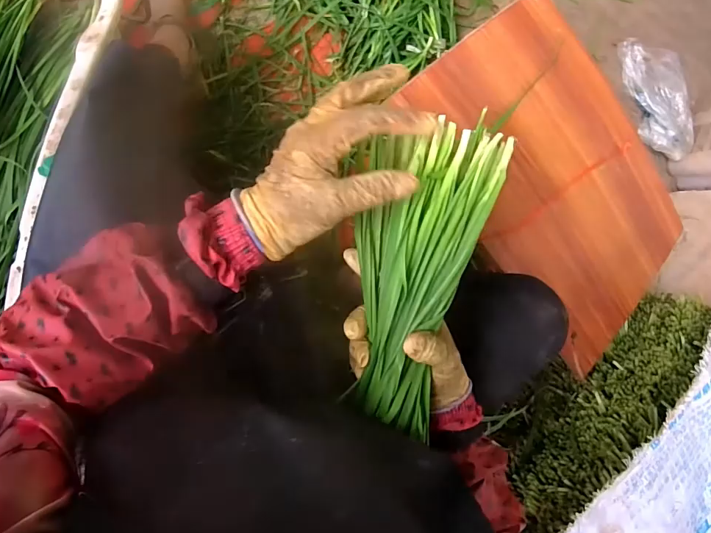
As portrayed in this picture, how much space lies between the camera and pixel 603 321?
672mm

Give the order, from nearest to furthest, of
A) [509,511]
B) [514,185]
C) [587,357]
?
1. [509,511]
2. [514,185]
3. [587,357]

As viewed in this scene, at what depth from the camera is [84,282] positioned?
26.9 centimetres

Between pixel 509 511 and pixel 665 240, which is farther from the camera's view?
pixel 665 240

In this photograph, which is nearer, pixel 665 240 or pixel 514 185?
pixel 514 185

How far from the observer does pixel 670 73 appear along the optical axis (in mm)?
899

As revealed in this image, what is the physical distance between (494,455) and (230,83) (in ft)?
2.297

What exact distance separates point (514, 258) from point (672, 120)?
788mm

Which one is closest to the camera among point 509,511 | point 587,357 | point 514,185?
point 509,511

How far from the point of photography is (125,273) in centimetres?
27.5

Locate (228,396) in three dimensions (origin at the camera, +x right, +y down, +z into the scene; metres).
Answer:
(-0.085, 0.087, 0.284)

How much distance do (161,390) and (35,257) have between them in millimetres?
231

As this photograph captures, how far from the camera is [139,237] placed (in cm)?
28.2

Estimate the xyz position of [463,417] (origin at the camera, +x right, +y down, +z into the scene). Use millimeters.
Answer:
(99, 142, 398)

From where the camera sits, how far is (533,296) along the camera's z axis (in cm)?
45.5

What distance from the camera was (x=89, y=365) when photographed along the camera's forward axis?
0.246 metres

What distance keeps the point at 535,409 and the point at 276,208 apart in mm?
747

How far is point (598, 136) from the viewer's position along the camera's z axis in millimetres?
638

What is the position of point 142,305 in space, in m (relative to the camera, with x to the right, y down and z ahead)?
(-0.139, 0.027, 0.270)

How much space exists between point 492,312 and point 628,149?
0.444 m

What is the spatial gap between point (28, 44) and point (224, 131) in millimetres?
398

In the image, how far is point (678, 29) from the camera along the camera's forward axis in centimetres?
108.5
